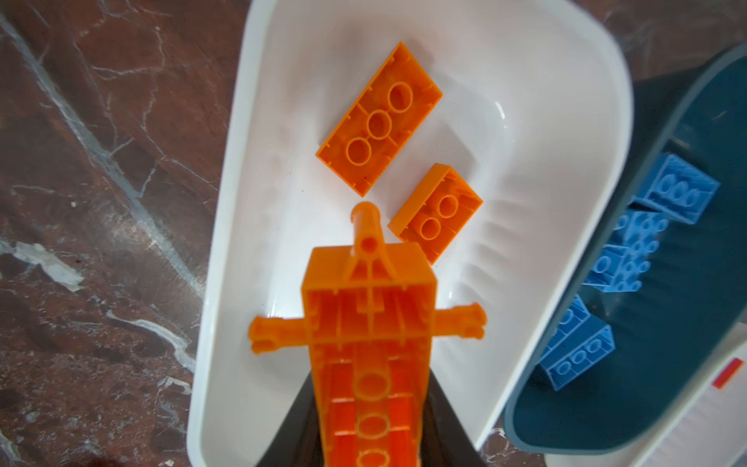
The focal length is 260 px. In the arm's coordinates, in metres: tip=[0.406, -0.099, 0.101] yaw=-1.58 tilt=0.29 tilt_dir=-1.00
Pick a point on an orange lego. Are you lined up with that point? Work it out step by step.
Orange lego: pixel (372, 320)
Going straight down, the gripper lands at: (370, 384)
Error right in the image ≈ -0.005 m
Error up in the image ≈ 0.040 m
Image right, in the arm's axes = (cos(yaw), sin(yaw)) = (cos(-1.58), sin(-1.58)) = (-0.009, -1.000)
Image up, in the arm's axes = (-sin(yaw), cos(yaw)) = (1.000, -0.009)
Move = error right × image right + error up × image up = -0.005 × (-0.009, -1.000) + 0.040 × (1.000, -0.009) = (0.040, 0.005) m
New position = tip + move = (0.406, -0.099) + (0.040, 0.005) = (0.446, -0.094) m
Length of the move = √(0.040² + 0.005²) = 0.040 m
Lined up (within 0.02 m)? 0.040 ≥ 0.02, so no
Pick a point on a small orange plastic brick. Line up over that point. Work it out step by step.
Small orange plastic brick: pixel (395, 102)
Going straight down, the gripper lands at: (370, 384)
Error right in the image ≈ 0.029 m
Error up in the image ≈ 0.095 m
Image right, in the arm's axes = (cos(yaw), sin(yaw)) = (cos(-1.58), sin(-1.58)) = (-0.009, -1.000)
Image up, in the arm's axes = (-sin(yaw), cos(yaw)) = (1.000, -0.009)
Move = error right × image right + error up × image up = 0.029 × (-0.009, -1.000) + 0.095 × (1.000, -0.009) = (0.095, -0.030) m
New position = tip + move = (0.406, -0.099) + (0.095, -0.030) = (0.501, -0.129) m
Length of the move = √(0.095² + (-0.030)²) = 0.100 m
Already lined up (within 0.02 m)? 0.100 ≥ 0.02, so no
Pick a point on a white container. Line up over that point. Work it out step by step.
White container: pixel (530, 120)
Going straight down, the gripper lands at: (370, 384)
Error right in the image ≈ 0.110 m
Error up in the image ≈ 0.089 m
Image right, in the arm's axes = (cos(yaw), sin(yaw)) = (cos(-1.58), sin(-1.58)) = (-0.009, -1.000)
Image up, in the arm's axes = (-sin(yaw), cos(yaw)) = (1.000, -0.009)
Move = error right × image right + error up × image up = 0.110 × (-0.009, -1.000) + 0.089 × (1.000, -0.009) = (0.088, -0.111) m
New position = tip + move = (0.406, -0.099) + (0.088, -0.111) = (0.494, -0.210) m
Length of the move = √(0.088² + (-0.111)²) = 0.142 m
Already lined up (within 0.02 m)? 0.142 ≥ 0.02, so no
